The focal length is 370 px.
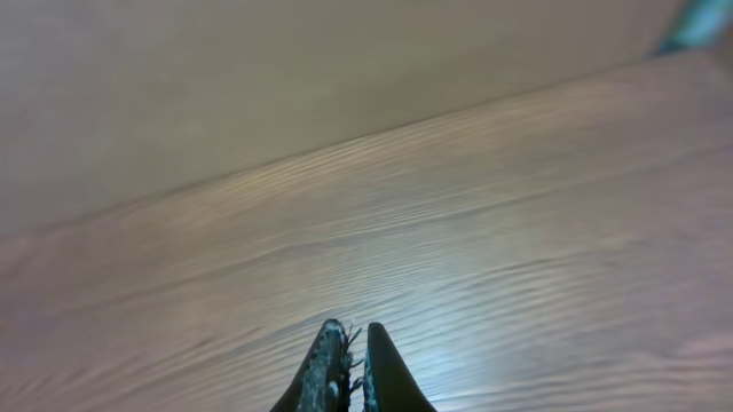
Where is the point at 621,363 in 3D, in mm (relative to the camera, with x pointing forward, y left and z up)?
(380, -267, -165)

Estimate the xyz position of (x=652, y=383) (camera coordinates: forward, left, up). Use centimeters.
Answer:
(36.7, -28.8, -18.0)

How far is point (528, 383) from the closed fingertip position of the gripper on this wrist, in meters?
0.38

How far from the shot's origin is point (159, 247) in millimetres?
571

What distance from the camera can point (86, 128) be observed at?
1.588 ft

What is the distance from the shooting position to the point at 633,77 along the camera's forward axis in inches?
21.32

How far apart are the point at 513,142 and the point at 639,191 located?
0.17 m

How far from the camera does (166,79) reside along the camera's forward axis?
1.463 ft

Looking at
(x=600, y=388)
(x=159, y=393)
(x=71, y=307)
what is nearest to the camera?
(x=600, y=388)

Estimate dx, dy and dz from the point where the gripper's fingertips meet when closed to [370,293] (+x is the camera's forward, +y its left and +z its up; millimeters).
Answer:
(375, -9, -78)

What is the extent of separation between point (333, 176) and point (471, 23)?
0.28m

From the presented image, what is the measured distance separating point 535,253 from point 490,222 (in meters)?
0.07

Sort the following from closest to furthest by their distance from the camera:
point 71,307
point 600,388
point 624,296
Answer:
point 600,388
point 624,296
point 71,307

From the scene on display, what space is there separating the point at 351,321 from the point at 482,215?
0.22m

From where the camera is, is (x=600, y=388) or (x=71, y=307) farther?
(x=71, y=307)

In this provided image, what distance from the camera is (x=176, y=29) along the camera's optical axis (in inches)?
15.65

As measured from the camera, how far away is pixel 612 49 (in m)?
0.53

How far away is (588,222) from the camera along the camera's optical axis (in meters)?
0.46

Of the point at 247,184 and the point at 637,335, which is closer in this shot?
the point at 637,335

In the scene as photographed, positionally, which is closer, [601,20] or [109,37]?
[109,37]

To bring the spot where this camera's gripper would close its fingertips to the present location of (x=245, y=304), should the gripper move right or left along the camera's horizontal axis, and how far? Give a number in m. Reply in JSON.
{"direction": "left", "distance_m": 0.157}

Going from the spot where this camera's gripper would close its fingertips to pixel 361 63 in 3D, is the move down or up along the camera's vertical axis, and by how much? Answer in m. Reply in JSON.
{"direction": "up", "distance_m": 0.216}

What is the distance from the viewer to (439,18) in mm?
443

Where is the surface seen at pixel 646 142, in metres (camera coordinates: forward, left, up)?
(0.489, -0.376, 0.082)

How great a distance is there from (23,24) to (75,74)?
0.203ft

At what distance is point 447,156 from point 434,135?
43 mm

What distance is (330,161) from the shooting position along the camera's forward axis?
581 mm
